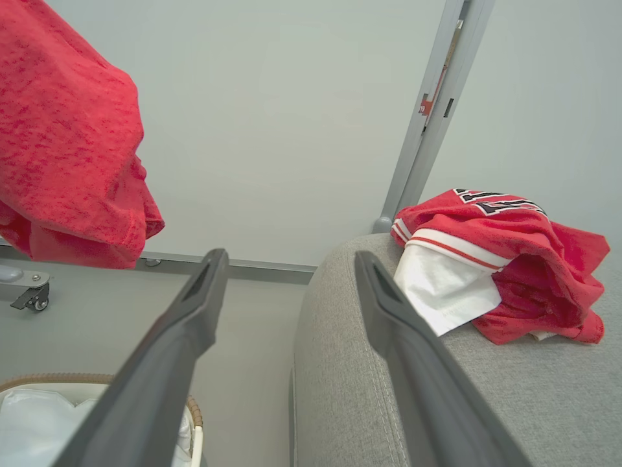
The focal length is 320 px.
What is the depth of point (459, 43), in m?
0.554
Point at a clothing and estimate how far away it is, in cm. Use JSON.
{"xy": [485, 229], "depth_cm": 26.0}
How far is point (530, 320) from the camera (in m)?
0.267
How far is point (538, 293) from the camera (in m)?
0.277
